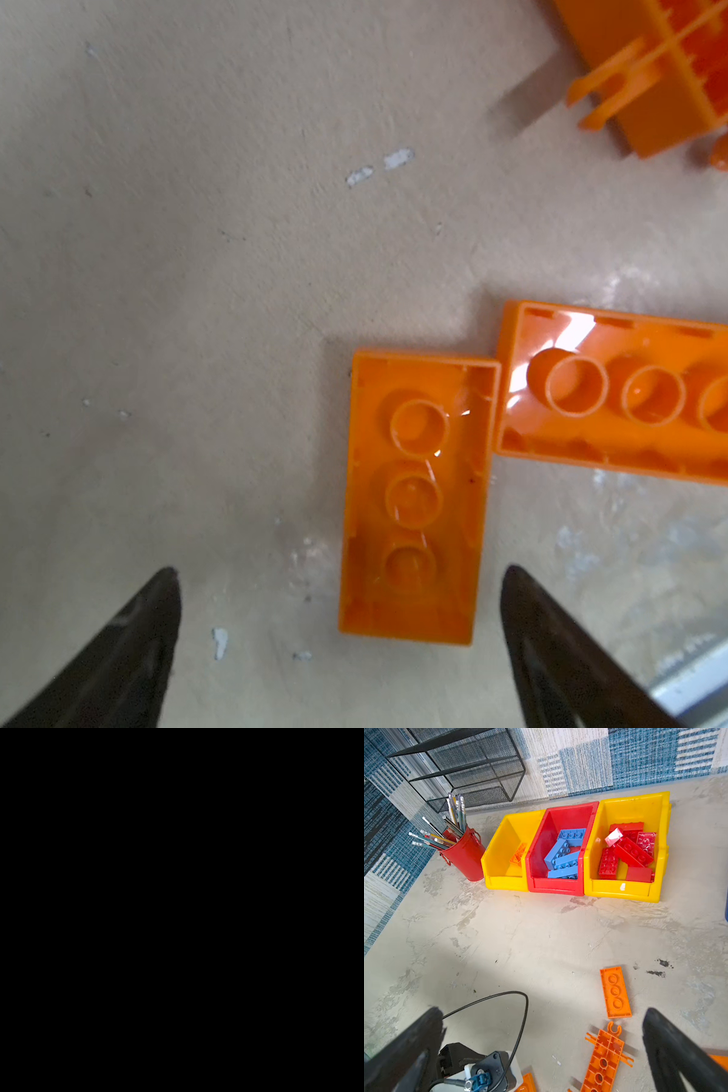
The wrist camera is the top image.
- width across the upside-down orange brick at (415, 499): 3.2 cm.
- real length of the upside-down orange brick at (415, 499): 6.4 cm.
